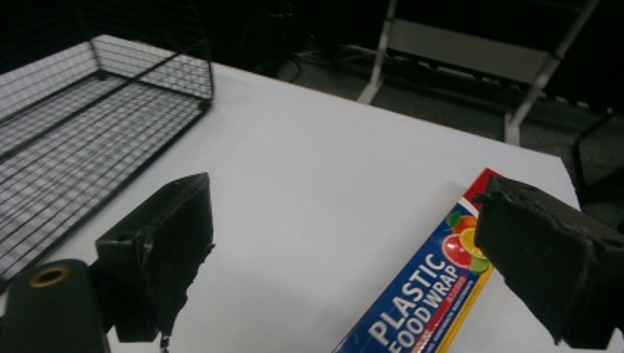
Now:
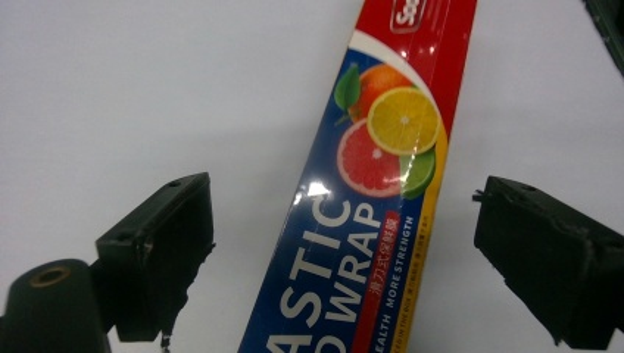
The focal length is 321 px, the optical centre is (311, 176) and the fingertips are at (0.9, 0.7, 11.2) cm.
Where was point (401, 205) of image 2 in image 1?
[468, 274]
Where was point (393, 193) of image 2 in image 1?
[466, 268]
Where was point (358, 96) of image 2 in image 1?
[458, 224]
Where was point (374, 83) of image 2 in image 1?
[467, 222]
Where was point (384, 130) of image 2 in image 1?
[467, 242]
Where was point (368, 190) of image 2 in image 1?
[454, 262]
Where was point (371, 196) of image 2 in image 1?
[455, 265]
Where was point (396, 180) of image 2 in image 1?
[468, 263]
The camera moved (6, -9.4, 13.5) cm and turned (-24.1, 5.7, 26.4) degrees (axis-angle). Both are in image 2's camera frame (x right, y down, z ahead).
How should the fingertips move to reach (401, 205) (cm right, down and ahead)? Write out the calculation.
Match in image 1: (468, 274)
Lens distortion: small
Without the rotation = (468, 274) rotated by (24.1, -5.7, -26.4) degrees = (427, 69)
Shift in y = 69 - 205 = -136 px
Pixels from centre = 69 - 176 = -107 px
Depth = (focal length × move down - pixels from centre × move ahead) / shift = (321 × (-9.4) - (-107) × 13.5) / (-136) = (-3017.4 - (-1444.5)) / (-136) = -1572.9 / (-136) = 11.6 cm
Right of the camera = (x - centre x) × depth / focal length = (401 - 311) × 11.6 / 321 = 3.3 cm
Down from the camera = (y - centre y) × depth / focal length = (205 - 176) × 11.6 / 321 = 1.0 cm
From the fingertips = (right, down, depth) - fingertips = (3.3, 1.0, 11.6) - (0.9, 0.7, 11.2) = (2.4, 0.3, 0.4) cm
If I closed now, would that point be between the fingertips? maybe
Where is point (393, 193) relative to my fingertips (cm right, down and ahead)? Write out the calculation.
Match in image 1: (466, 268)
Lens distortion: small
Without the rotation = (466, 268) rotated by (24.1, -5.7, -26.4) degrees = (424, 65)
Shift in y = 65 - 193 = -128 px
Pixels from centre = 65 - 176 = -111 px
Depth = (focal length × move down - pixels from centre × move ahead) / shift = (321 × (-9.4) - (-111) × 13.5) / (-128) = (-3017.4 - (-1498.5)) / (-128) = -1518.9 / (-128) = 11.9 cm
Right of the camera = (x - centre x) × depth / focal length = (393 - 311) × 11.9 / 321 = 3.0 cm
Down from the camera = (y - centre y) × depth / focal length = (193 - 176) × 11.9 / 321 = 0.6 cm
From the fingertips = (right, down, depth) - fingertips = (3.0, 0.6, 11.9) - (0.9, 0.7, 11.2) = (2.1, -0.1, 0.7) cm
If I closed now, would that point be between the fingertips? maybe
